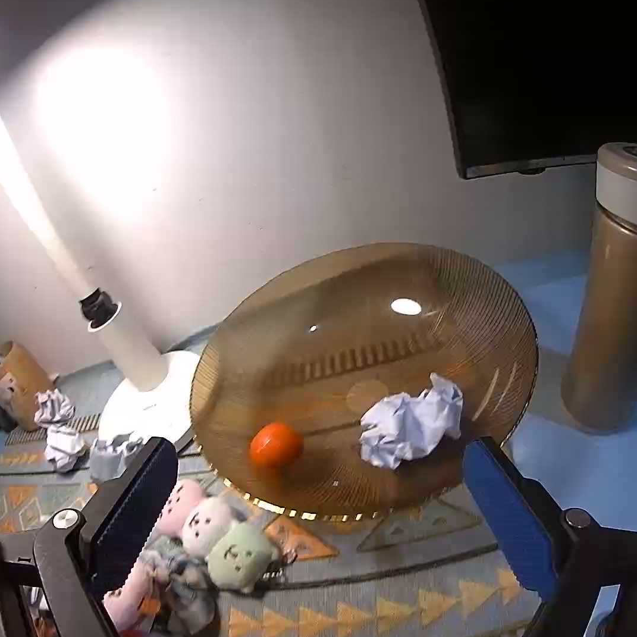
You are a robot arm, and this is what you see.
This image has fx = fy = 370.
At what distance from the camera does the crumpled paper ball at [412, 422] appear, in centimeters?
around 22.9 cm
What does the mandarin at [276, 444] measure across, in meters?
around 0.038 m
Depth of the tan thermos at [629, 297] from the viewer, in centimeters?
around 14.6 cm
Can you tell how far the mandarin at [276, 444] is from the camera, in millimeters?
around 256 mm
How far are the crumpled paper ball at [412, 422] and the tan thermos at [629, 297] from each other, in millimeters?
around 157 mm
